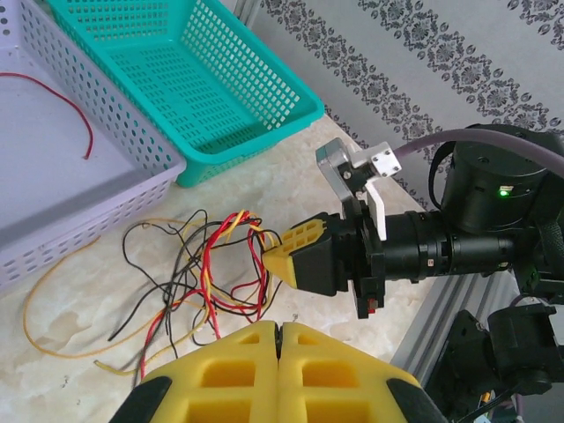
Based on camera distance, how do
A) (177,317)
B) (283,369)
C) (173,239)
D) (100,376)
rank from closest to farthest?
(283,369) < (100,376) < (177,317) < (173,239)

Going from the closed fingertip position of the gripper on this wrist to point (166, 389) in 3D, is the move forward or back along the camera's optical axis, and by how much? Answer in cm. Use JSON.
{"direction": "back", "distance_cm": 3.3}

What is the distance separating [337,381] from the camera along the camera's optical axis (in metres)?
0.074

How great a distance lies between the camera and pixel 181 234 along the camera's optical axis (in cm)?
42.5

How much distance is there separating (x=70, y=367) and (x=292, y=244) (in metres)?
0.227

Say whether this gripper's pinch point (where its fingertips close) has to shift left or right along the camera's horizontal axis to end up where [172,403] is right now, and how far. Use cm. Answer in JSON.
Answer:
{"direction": "left", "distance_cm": 1.8}

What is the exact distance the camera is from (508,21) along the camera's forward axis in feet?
1.751

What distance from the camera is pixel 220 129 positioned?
552 mm

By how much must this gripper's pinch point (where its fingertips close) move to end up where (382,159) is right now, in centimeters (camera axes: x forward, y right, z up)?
(14.6, 7.3, 7.2)

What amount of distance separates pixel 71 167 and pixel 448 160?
0.647 metres

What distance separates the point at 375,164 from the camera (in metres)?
0.241

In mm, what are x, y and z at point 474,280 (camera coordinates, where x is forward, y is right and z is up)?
(617, 356, -119)

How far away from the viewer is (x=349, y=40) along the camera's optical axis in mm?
697

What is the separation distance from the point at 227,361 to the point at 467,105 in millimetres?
688

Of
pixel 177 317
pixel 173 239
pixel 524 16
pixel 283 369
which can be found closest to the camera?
pixel 283 369

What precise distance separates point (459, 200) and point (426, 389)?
318 millimetres

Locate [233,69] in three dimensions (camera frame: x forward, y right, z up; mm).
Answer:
(585, -73, 246)

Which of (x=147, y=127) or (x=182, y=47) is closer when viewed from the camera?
(x=147, y=127)

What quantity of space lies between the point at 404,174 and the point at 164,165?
534mm

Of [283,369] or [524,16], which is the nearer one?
[283,369]

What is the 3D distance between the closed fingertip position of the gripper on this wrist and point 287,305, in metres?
0.348

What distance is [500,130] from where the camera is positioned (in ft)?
0.785

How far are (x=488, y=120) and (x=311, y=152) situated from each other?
318mm

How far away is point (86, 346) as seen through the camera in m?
0.320

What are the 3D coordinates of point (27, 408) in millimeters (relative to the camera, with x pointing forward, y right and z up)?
(280, -203, -158)

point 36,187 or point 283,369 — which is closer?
point 283,369

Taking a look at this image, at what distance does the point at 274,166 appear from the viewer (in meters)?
0.562
